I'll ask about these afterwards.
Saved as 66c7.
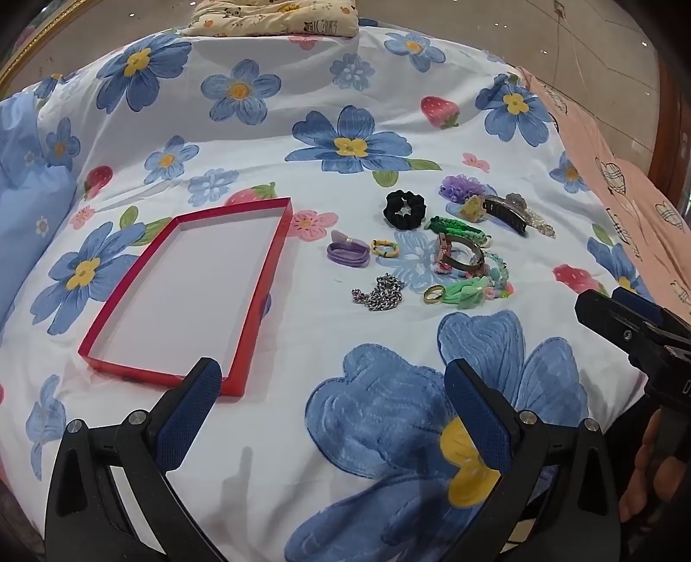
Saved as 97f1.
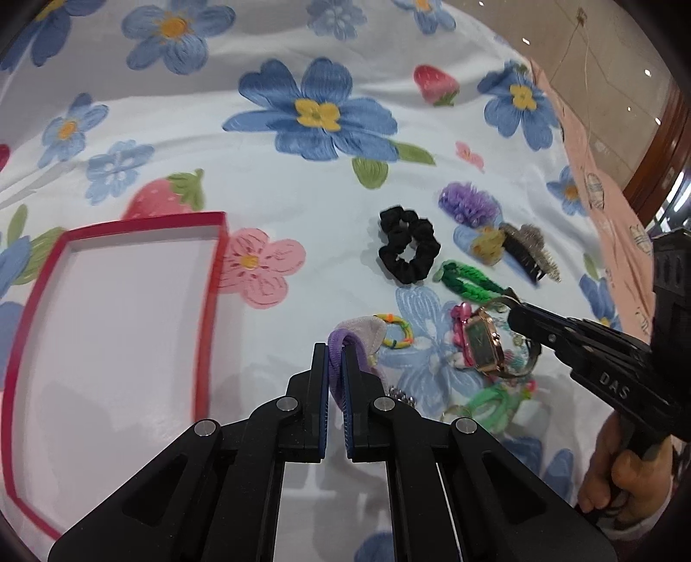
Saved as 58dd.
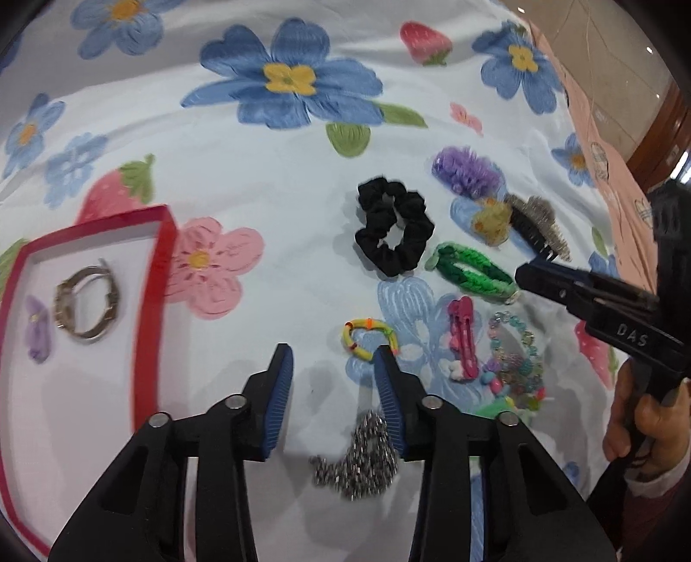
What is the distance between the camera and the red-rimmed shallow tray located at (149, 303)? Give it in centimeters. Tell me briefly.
12.8 cm from the camera.

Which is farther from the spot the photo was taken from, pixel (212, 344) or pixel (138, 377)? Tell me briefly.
Pixel (212, 344), I'd say.

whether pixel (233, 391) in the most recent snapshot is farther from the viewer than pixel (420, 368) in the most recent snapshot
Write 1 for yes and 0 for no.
0

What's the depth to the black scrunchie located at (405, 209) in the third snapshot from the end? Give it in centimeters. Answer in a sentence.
It's about 36.5 cm away.

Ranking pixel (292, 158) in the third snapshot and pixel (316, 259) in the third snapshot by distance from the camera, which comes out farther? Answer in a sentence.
Pixel (292, 158) in the third snapshot sits farther back.

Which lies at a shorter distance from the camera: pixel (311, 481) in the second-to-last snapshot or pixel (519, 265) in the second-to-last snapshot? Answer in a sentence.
Pixel (311, 481) in the second-to-last snapshot is closer.

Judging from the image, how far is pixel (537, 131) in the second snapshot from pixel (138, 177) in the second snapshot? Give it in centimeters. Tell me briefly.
Approximately 79.8 cm.

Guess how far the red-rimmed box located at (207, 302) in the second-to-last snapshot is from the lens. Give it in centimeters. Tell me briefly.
Somewhere near 15.9 cm.

